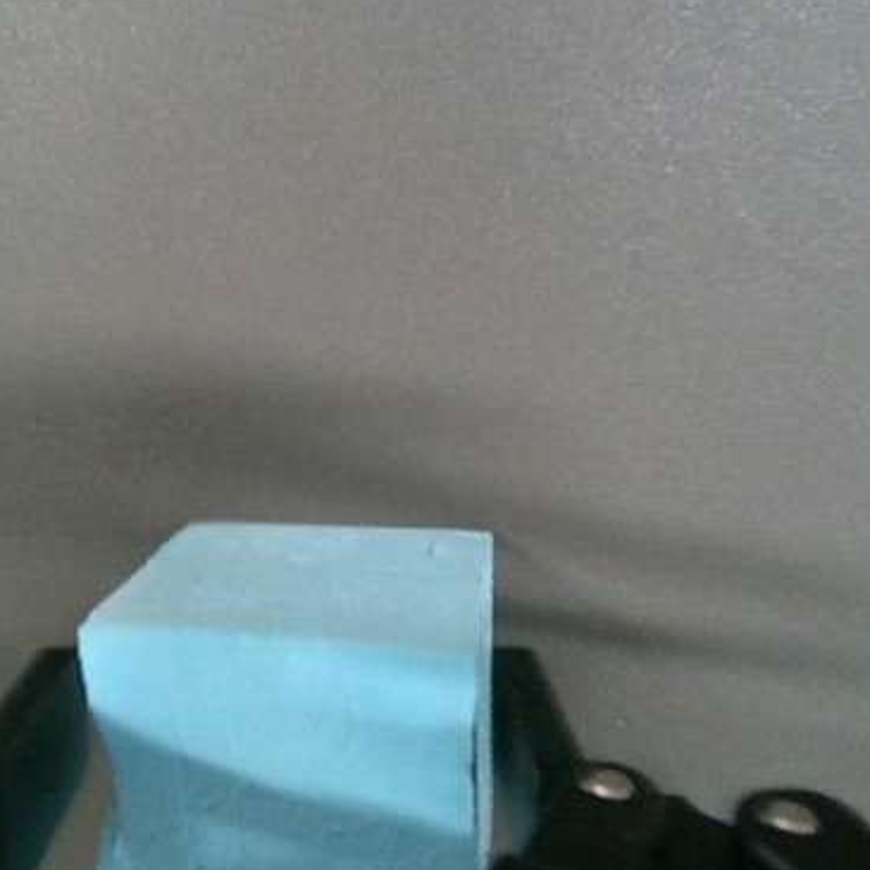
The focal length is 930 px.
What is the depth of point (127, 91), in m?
0.186
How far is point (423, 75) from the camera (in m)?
0.177
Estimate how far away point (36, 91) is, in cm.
18.8
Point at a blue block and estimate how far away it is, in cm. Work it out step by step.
Location: (287, 678)
Opposite edges: (101, 732), (489, 732)
Apparent size = 489 - 101 = 388 px
True size ≈ 5.6 cm
Distance from the camera = focal length × true size / apparent size = 930 × 5.6 / 388 = 13.4 cm
